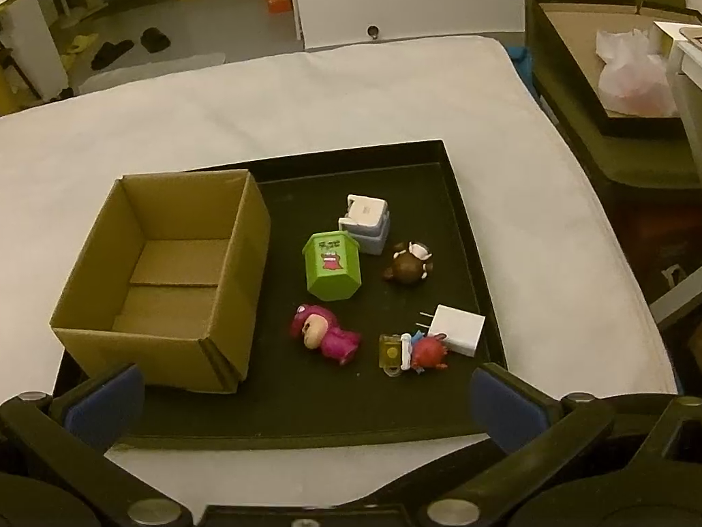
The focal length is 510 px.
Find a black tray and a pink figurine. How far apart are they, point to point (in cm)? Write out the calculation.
Black tray: at (296, 401), depth ≈ 41.3 cm
Pink figurine: at (319, 327), depth ≈ 42.6 cm
Difference across the image ≈ 6.4 cm
Depth difference = 42.6 − 41.3 = 1.3 cm
Straight-line distance = √(difference across the image² + depth difference²) = √(6.4² + 1.3²) = 6.5 cm
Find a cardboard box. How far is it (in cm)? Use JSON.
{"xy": [163, 283], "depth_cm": 50.7}
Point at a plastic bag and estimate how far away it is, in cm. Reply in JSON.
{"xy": [633, 84], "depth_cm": 57.9}
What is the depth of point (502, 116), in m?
0.641
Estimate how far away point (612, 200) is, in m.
0.574
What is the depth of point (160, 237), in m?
0.547
